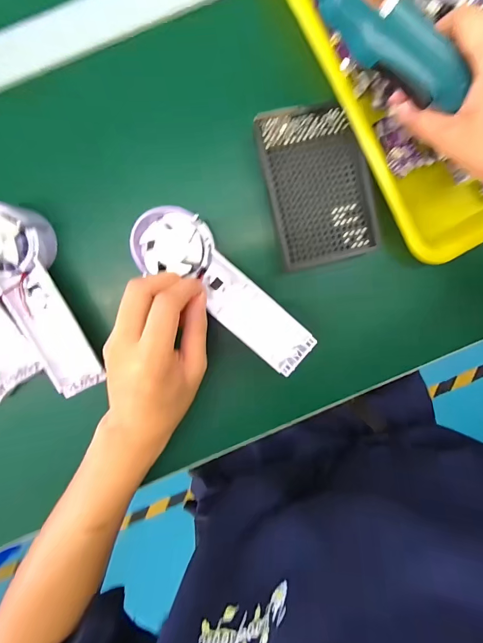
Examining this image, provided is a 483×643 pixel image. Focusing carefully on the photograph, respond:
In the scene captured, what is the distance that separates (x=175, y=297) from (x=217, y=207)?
314 mm

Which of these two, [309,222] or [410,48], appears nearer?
[410,48]

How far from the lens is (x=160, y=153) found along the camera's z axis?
0.42 metres

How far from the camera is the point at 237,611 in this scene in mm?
260

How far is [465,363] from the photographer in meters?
1.10

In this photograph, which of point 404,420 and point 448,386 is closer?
point 404,420

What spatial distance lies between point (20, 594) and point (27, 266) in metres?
0.26

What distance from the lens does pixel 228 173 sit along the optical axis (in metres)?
0.49

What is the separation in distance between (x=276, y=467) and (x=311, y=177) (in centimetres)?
32.2

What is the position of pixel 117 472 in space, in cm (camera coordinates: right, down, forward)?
(-9.6, 11.4, 27.0)

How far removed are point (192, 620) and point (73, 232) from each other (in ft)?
1.16

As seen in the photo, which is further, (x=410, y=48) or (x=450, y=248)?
(x=450, y=248)

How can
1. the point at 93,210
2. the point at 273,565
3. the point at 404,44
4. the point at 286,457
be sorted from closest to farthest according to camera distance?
the point at 404,44 → the point at 273,565 → the point at 93,210 → the point at 286,457

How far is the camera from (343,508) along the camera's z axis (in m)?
0.29

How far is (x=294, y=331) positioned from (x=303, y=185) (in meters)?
0.13

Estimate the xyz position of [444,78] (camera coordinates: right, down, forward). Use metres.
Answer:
(0.137, -0.165, 0.197)

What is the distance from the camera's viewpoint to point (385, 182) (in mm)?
272

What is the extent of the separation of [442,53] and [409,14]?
33 mm

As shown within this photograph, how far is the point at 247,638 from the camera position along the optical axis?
0.25 m

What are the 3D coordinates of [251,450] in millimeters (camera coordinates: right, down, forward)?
(14, 152, 416)

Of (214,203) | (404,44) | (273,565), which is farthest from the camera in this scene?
(214,203)

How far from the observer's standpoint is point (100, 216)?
373 millimetres

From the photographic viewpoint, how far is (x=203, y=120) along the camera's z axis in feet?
1.45
